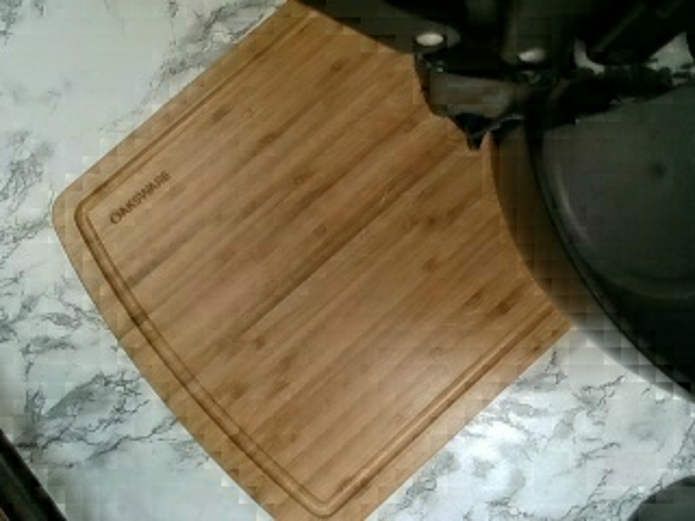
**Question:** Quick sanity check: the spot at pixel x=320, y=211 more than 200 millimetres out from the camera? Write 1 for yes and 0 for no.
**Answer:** 1

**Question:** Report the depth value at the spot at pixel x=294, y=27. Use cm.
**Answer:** 47.5 centimetres

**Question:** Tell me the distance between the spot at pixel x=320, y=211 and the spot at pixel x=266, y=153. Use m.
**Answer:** 0.057 metres

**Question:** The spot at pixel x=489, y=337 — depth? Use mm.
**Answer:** 421 millimetres

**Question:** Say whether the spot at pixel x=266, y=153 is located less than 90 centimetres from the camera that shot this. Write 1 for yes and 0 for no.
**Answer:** 1

